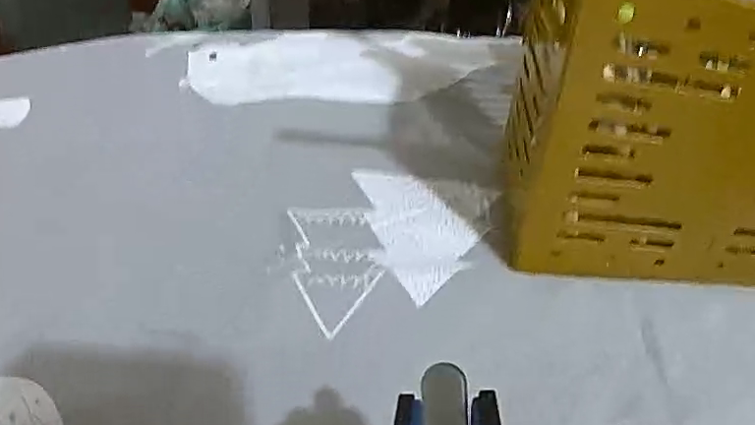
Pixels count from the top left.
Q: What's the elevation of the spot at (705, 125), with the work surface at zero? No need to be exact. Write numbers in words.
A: Seventy-six millimetres
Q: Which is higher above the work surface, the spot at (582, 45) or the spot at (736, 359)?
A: The spot at (582, 45)
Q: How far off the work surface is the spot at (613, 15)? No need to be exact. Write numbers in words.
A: One hundred ten millimetres
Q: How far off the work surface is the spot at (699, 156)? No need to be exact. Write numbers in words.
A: Sixty-three millimetres
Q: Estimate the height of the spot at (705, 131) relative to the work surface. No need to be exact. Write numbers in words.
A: Seventy-four millimetres
